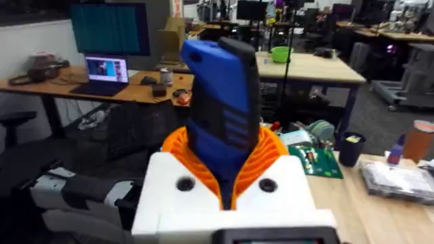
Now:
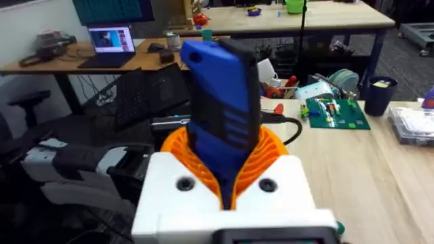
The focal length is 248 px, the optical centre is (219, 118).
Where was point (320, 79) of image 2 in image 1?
[300, 127]
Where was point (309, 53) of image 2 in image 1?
[291, 99]
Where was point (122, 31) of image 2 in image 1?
[118, 62]
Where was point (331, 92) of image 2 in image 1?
[310, 140]
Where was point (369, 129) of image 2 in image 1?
[342, 178]
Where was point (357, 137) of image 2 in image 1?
[331, 184]
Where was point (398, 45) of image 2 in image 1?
[369, 98]
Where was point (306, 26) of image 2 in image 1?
[289, 75]
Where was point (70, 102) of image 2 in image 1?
[52, 124]
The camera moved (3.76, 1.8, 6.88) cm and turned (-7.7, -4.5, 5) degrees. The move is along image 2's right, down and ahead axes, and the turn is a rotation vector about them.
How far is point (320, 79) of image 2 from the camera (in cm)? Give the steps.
In image 1: (300, 127)
Lens distortion: small
Corrected for the turn = (300, 127) rotated by (7.7, 4.5, -5) degrees = (322, 85)
Parallax in y = 85 - 79 = 6 px, too small to triangulate
Estimated depth: about 102.8 cm
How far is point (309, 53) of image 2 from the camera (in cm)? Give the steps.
In image 1: (291, 99)
Lens distortion: small
Corrected for the turn = (291, 99) rotated by (7.7, 4.5, -5) degrees = (311, 57)
Parallax in y = 57 - 53 = 4 px, too small to triangulate
Estimated depth: about 233.7 cm
